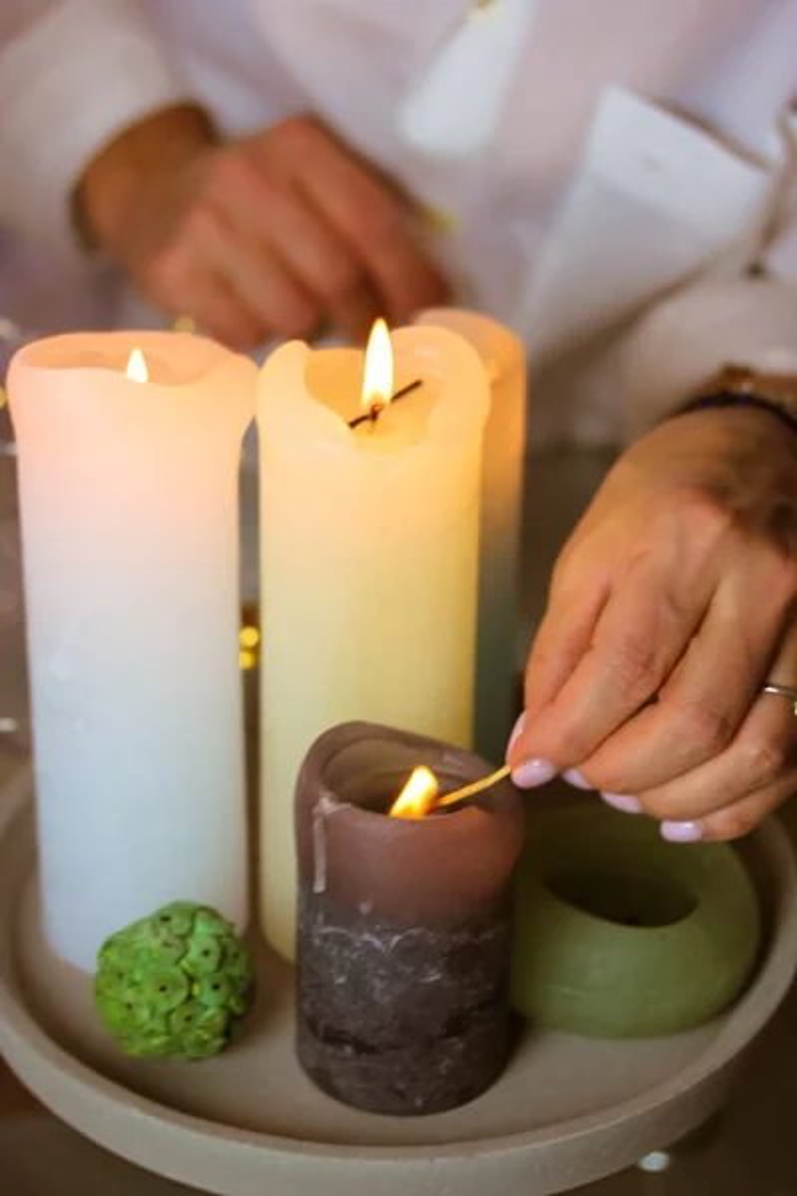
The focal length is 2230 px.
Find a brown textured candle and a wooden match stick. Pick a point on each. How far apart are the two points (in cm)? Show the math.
Brown textured candle: at (401, 923), depth ≈ 58.7 cm
Wooden match stick: at (475, 788), depth ≈ 59.3 cm
Gap in the image plane ≈ 4.0 cm
Depth gap = 59.3 - 58.7 = 0.6 cm
Distance = √(gap in the image plane² + depth gap²) = √(4.0² + 0.6²) = 4.0 cm
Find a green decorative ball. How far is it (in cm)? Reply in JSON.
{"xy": [174, 983], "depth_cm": 60.1}
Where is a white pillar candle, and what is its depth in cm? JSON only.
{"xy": [365, 567], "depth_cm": 62.3}
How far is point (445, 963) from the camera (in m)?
0.592
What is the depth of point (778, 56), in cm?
92.6
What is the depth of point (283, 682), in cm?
64.2
